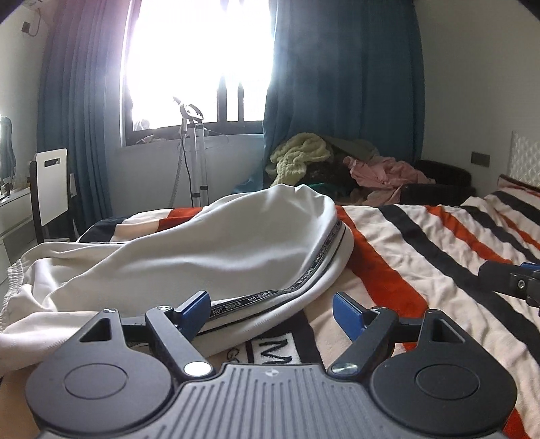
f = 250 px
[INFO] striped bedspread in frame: Yes
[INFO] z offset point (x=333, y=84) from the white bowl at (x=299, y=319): Can't see any white bowl
